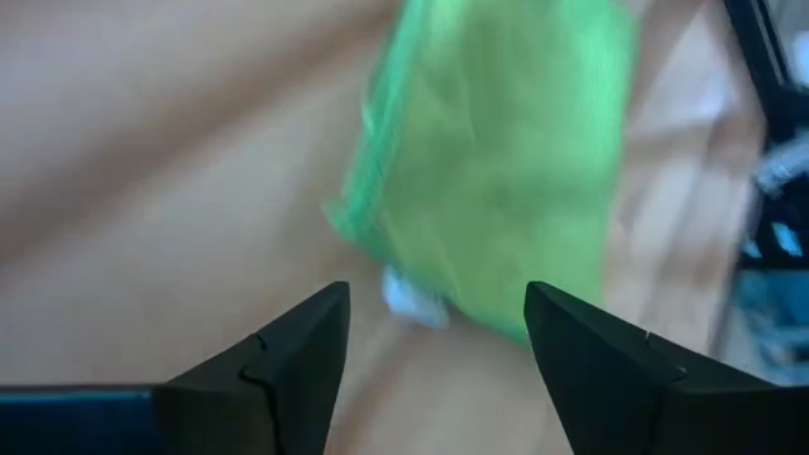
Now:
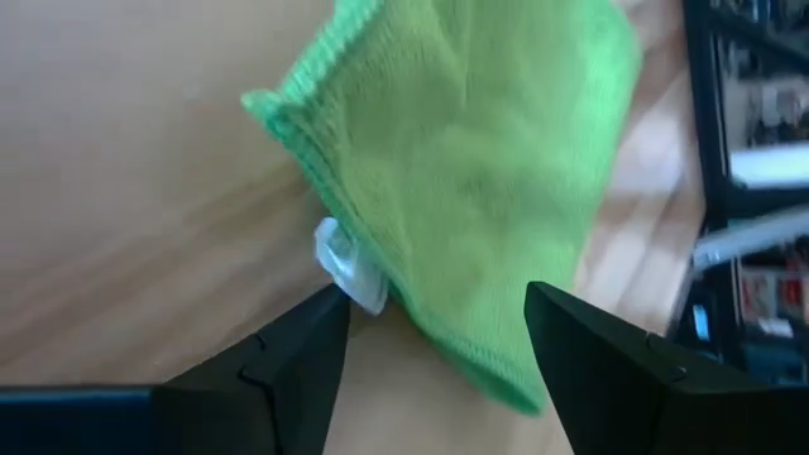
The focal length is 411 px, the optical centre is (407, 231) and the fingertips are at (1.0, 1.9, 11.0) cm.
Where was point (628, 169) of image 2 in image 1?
[659, 112]
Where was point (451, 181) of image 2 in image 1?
[477, 202]
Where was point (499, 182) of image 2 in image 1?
[518, 188]
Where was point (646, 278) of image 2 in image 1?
[702, 208]
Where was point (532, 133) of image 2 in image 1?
[539, 136]
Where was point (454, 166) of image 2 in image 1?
[476, 190]
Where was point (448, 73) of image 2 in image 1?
[454, 134]
